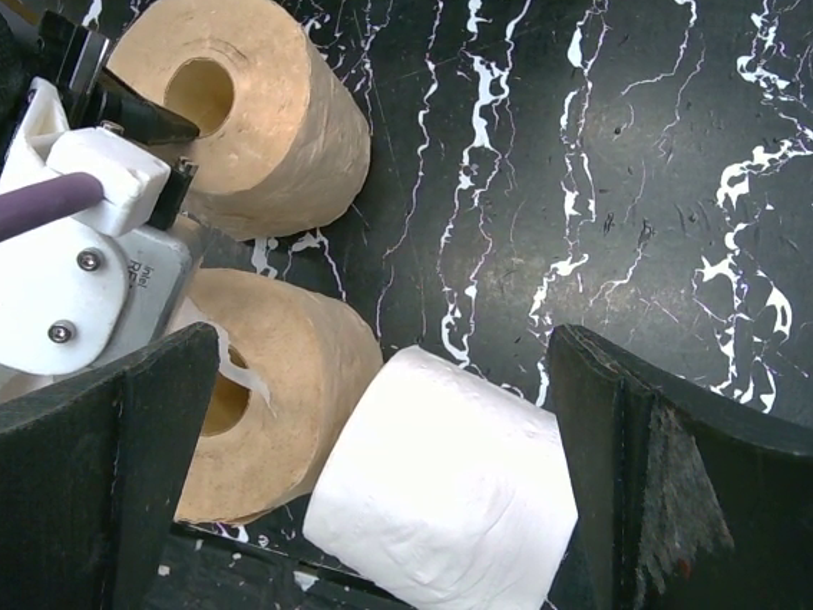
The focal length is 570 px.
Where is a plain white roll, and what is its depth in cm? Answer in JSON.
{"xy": [442, 498], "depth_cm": 22.4}
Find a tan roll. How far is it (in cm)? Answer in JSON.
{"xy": [304, 340], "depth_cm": 24.3}
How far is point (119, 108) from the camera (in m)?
0.18
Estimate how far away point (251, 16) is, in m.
0.27
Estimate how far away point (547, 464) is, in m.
0.23
